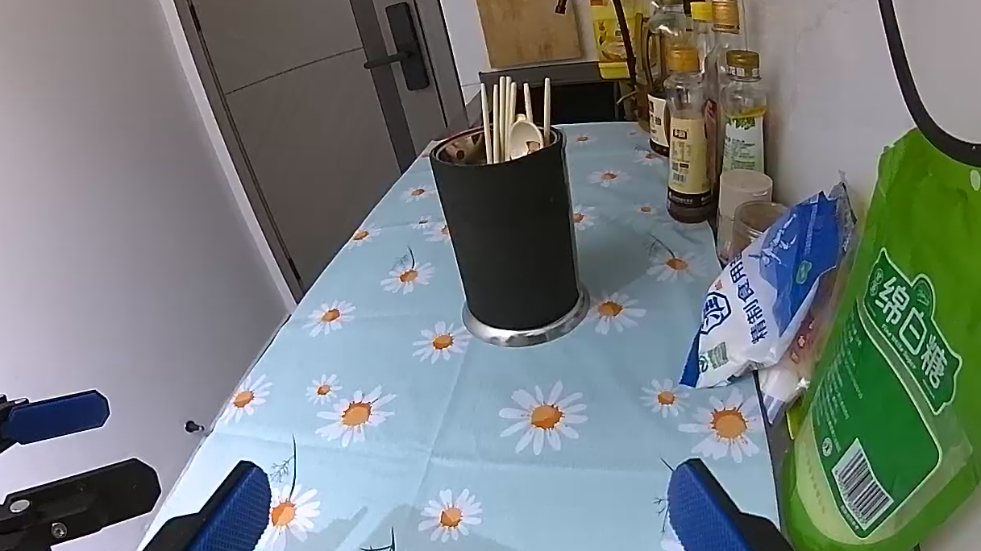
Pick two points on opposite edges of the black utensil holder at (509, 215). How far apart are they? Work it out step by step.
True size ≈ 10.0 cm
Edges: (454, 249), (574, 231)
Size in the image = √((574 − 454)² + (249 − 231)²) = 121 px
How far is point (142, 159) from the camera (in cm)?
131.5
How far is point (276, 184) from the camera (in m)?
1.725
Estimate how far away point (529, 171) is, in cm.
34.0
